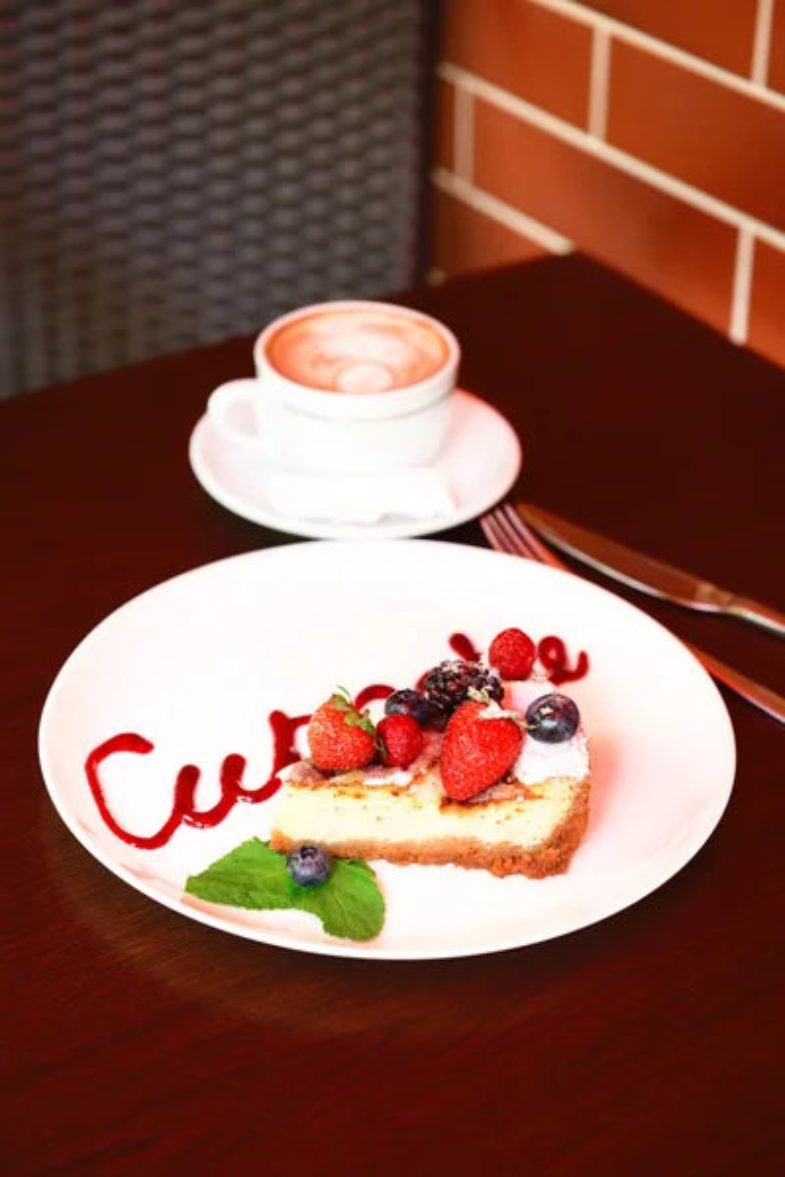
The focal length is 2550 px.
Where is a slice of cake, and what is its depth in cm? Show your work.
Pixel: (444, 779)
Edges: (283, 791), (589, 771)
Size in pixels = sqrt((589 - 283)^2 + (791 - 771)^2) = 307 px
True size ≈ 11.5 cm
Depth = focal length * true size / size in pixels = 2550 * 11.5 / 307 = 95.5 cm
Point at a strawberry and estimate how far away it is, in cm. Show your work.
Pixel: (477, 750)
Edges: (454, 799), (493, 716)
Size in pixels = sqrt((493 - 454)^2 + (799 - 716)^2) = 92 px
True size ≈ 3.4 cm
Depth = focal length * true size / size in pixels = 2550 * 3.4 / 92 = 94.2 cm
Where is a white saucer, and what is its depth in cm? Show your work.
Pixel: (460, 469)
Edges: (205, 489), (519, 465)
Size in pixels = sqrt((519 - 205)^2 + (489 - 465)^2) = 315 px
True size ≈ 14.7 cm
Depth = focal length * true size / size in pixels = 2550 * 14.7 / 315 = 119.0 cm
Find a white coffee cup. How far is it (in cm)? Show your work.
Pixel: (344, 391)
Edges: (210, 414), (456, 369)
Size in pixels = sqrt((456 - 210)^2 + (414 - 369)^2) = 250 px
True size ≈ 11.6 cm
Depth = focal length * true size / size in pixels = 2550 * 11.6 / 250 = 118.3 cm
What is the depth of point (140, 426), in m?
1.251
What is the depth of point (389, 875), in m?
0.955
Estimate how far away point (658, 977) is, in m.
0.912
